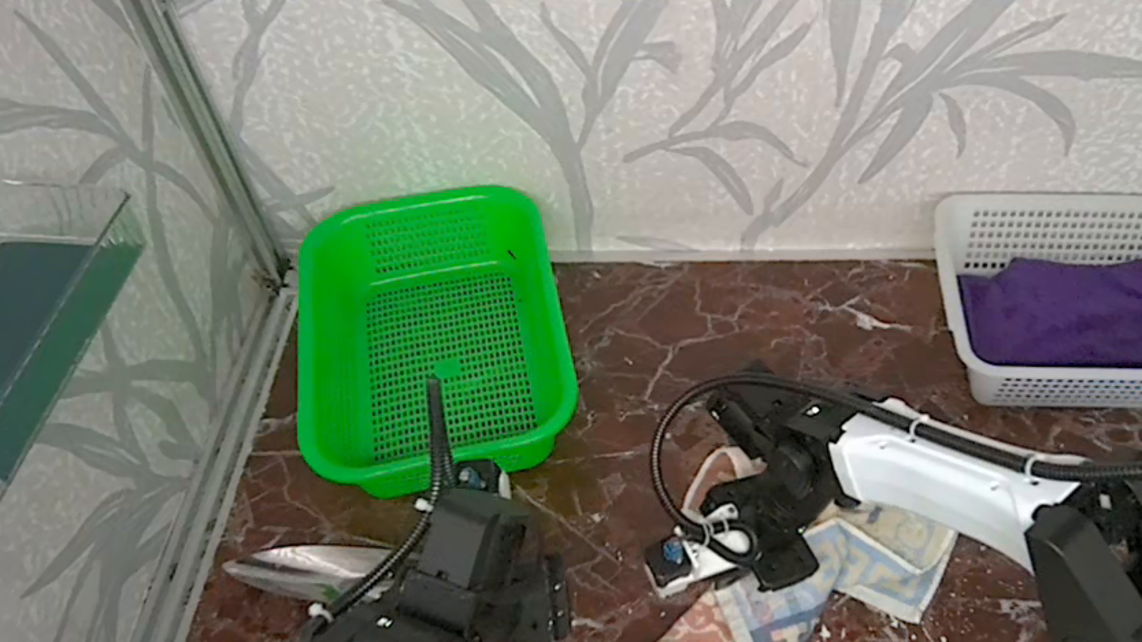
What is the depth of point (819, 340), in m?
1.169
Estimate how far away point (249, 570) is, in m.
0.971
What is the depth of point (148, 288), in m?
1.027
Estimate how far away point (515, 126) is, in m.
1.139
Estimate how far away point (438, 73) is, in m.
1.083
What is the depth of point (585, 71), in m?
1.085
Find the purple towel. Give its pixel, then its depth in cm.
(1139, 308), 115.2 cm
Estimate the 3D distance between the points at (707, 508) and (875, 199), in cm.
51.9
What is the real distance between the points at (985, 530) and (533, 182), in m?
0.759
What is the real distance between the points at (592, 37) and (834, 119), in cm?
28.7
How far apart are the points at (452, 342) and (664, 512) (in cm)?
44.5
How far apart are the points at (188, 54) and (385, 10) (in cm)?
21.0
